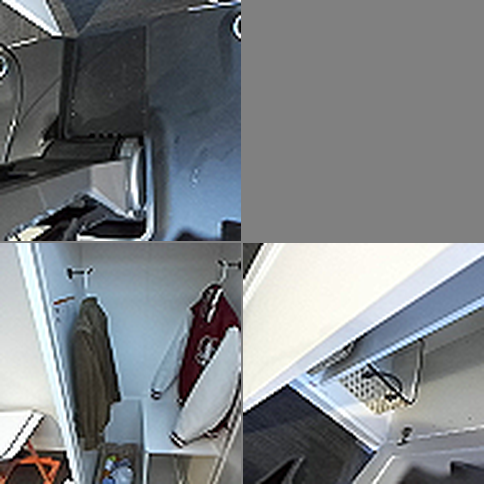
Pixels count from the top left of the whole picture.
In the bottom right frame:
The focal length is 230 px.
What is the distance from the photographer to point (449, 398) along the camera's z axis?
95.3 centimetres

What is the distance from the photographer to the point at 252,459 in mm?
677

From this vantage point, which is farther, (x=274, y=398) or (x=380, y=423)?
(x=380, y=423)

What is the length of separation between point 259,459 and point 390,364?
771 millimetres

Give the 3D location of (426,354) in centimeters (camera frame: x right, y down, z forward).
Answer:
(33.4, -4.8, 129.3)

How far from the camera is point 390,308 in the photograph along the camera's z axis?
130mm

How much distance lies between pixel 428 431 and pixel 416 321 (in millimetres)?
475

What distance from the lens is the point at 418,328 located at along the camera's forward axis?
0.59 metres

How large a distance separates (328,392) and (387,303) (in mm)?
809

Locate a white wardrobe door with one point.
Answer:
(334, 321)

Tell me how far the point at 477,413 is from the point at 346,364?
46.2cm

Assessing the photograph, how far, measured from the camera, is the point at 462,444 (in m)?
0.75

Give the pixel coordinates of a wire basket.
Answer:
(380, 387)

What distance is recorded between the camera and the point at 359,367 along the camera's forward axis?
736 millimetres

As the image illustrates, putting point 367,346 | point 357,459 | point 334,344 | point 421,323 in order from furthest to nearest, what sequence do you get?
point 357,459
point 367,346
point 421,323
point 334,344

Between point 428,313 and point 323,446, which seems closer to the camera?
point 428,313

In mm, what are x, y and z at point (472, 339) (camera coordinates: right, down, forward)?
(491, -110, 1119)

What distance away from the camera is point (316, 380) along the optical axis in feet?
2.87

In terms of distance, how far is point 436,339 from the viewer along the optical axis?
1.24 metres
